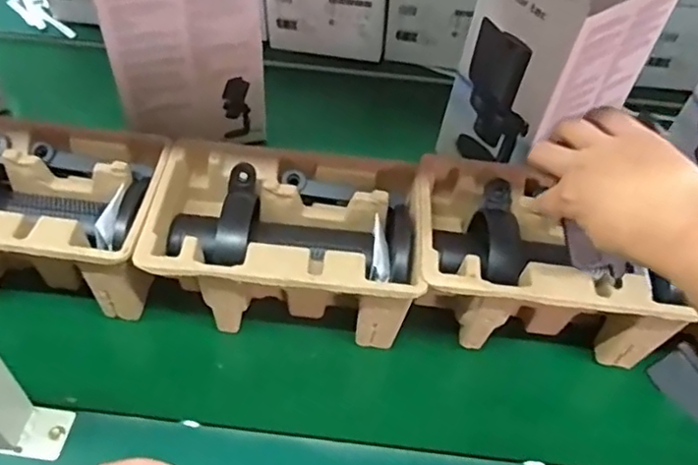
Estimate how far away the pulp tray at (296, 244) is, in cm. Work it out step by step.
Opposite edges: (133, 255), (425, 285)
Real size: about 26.1 cm
Apparent size = sqrt((425 - 133)^2 + (285 - 255)^2) = 294 px
Focal length: about 610 px
Distance from the camera = focal length * real size / apparent size = 610 * 26.1 / 294 = 54.2 cm
